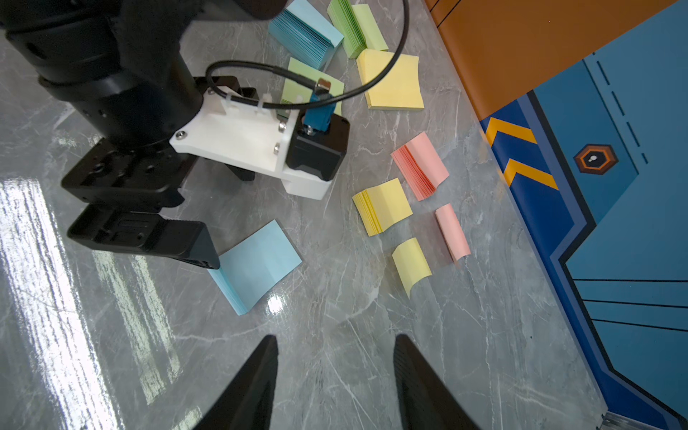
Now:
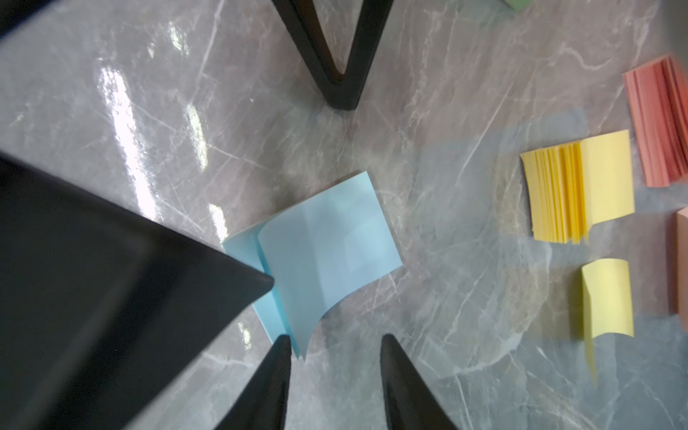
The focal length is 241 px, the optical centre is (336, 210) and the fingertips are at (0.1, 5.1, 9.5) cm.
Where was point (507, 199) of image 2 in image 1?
[351, 220]
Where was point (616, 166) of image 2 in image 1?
[397, 194]
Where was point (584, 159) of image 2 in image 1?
[380, 193]
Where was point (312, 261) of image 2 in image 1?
[254, 268]
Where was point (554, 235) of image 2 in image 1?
[376, 231]
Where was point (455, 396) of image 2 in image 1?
[350, 332]
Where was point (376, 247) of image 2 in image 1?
[286, 256]
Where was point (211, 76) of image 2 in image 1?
[188, 190]
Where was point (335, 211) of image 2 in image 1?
[261, 242]
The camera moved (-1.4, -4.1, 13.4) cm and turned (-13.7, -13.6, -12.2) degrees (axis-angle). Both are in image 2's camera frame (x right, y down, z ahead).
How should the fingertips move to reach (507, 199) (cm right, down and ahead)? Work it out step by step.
Same point in image 1: (351, 220)
Lens distortion: small
Corrected for the turn = (351, 220) rotated by (13.7, 13.6, 12.2) degrees = (415, 171)
Shift in x = 415 - 507 = -92 px
Pixels from centre = 415 - 336 = 79 px
Depth = (focal length * move right - pixels from centre * move ahead) / shift = (241 * (-1.4) - 79 * 13.4) / (-92) = (-337.4 - 1058.6) / (-92) = -1396 / (-92) = 15.2 cm
Right of the camera = (x - centre x) * depth / focal length = (507 - 336) * 15.2 / 241 = 10.8 cm
Down from the camera = (y - centre y) * depth / focal length = (199 - 210) * 15.2 / 241 = -0.7 cm
From the fingertips = (right, down, depth) - fingertips = (10.8, -0.7, 15.2) - (0.1, 5.1, 9.5) = (10.7, -5.8, 5.7) cm
Between the fingers? no
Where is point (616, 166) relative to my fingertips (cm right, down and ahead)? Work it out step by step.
Same point in image 1: (397, 194)
Lens distortion: small
Corrected for the turn = (397, 194) rotated by (13.7, 13.6, 12.2) degrees = (476, 152)
Shift in x = 476 - 616 = -140 px
Pixels from centre = 476 - 336 = 140 px
Depth = (focal length * move right - pixels from centre * move ahead) / shift = (241 * (-1.4) - 140 * 13.4) / (-140) = (-337.4 - 1876) / (-140) = -2213.4 / (-140) = 15.8 cm
Right of the camera: about 18.4 cm
Down from the camera: about -2.6 cm
From the fingertips = (right, down, depth) - fingertips = (18.4, -2.6, 15.8) - (0.1, 5.1, 9.5) = (18.3, -7.7, 6.3) cm
Between the fingers? no
